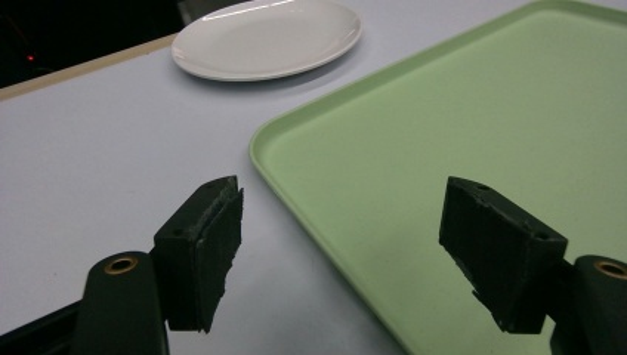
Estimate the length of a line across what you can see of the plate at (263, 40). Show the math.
True size ~ 20.3 cm
Edge pixels: (171, 50), (361, 29)
Apparent size = sqrt((361 - 171)**2 + (50 - 29)**2) = 191 px
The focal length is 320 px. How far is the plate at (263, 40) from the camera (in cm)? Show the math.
Distance from the camera = focal length * true size / apparent size = 320 * 20.3 / 191 = 34.0 cm
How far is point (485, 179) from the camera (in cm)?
20.2
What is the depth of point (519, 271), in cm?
7.1
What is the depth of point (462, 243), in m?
0.092
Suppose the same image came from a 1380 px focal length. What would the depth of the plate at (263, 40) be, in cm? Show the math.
Distance from the camera = focal length * true size / apparent size = 1380 * 20.3 / 191 = 146.7 cm
